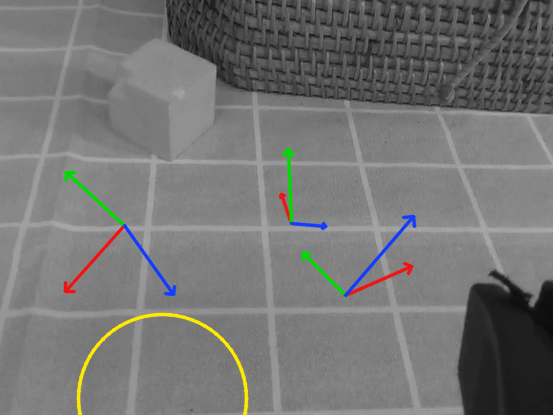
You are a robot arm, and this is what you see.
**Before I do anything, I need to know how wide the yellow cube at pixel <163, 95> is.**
48 mm

